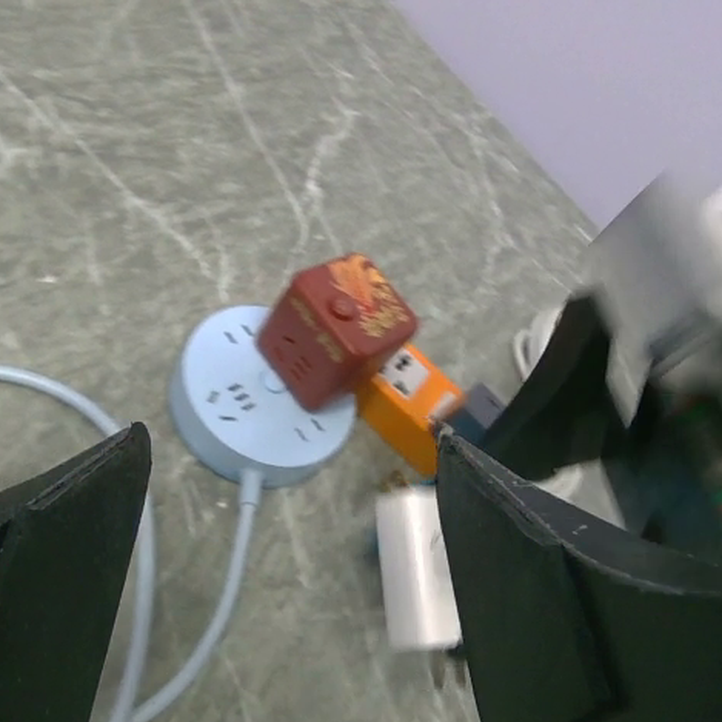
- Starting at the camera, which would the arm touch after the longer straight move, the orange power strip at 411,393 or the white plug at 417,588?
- the orange power strip
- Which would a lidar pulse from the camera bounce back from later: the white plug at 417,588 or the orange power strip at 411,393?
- the orange power strip
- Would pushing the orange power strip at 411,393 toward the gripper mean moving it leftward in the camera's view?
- yes
